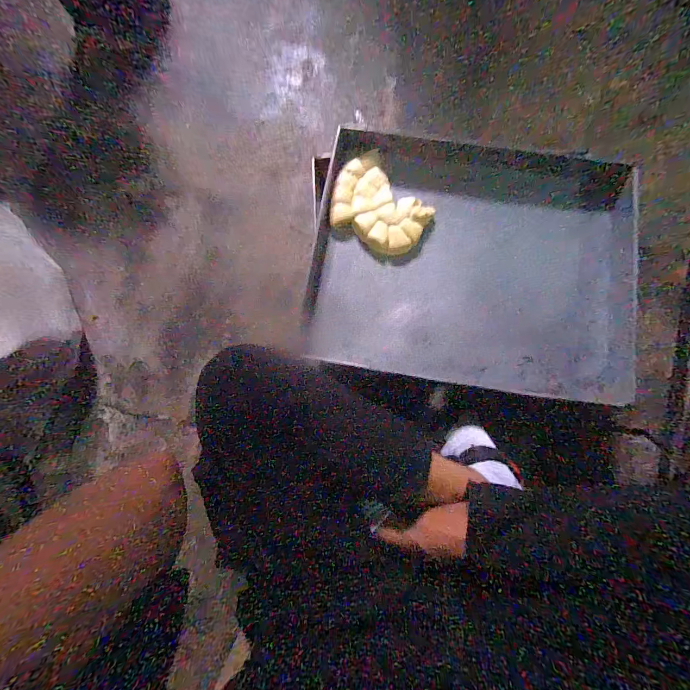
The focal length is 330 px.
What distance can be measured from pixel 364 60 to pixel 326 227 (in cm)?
38.1

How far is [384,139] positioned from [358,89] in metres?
0.18

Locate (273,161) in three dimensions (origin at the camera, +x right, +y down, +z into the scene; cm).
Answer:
(-14.4, -36.7, 65.8)

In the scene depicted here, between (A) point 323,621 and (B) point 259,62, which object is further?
(B) point 259,62

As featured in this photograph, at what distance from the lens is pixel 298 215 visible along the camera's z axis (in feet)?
2.13

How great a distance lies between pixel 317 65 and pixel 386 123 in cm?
18.7

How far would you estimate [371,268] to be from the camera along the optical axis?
22.74 inches

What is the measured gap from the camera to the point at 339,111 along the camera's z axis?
2.164 ft

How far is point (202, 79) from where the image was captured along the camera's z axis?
0.68 m

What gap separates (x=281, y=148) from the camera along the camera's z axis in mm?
659

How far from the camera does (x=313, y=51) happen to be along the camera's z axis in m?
0.67

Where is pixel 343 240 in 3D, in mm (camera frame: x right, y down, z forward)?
(-2, -183, 574)

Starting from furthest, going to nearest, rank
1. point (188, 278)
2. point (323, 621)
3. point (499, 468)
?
point (188, 278) → point (499, 468) → point (323, 621)

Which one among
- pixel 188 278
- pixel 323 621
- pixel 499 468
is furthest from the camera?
pixel 188 278

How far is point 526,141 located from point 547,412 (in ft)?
1.51

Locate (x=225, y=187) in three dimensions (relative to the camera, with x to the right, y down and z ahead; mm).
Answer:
(-237, -313, 654)

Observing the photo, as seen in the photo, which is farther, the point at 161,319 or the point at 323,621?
the point at 161,319

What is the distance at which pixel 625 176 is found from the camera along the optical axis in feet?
1.73

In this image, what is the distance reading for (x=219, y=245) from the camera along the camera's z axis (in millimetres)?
643

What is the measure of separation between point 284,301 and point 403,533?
1.401 feet

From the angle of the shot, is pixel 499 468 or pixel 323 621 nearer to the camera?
pixel 323 621

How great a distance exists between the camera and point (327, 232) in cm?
56.9

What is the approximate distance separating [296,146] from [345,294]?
0.34 m
